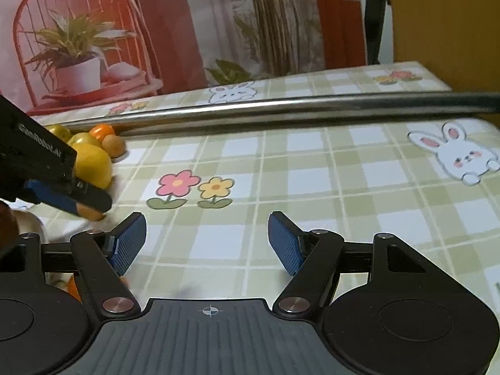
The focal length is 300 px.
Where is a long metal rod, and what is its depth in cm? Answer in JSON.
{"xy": [371, 106], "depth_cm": 27.7}
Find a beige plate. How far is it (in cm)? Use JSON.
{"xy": [25, 220], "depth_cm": 23.0}
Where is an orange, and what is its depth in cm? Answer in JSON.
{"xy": [99, 132], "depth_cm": 35.3}
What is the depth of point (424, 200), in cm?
17.7
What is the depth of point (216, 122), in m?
0.338
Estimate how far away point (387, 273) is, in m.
0.062
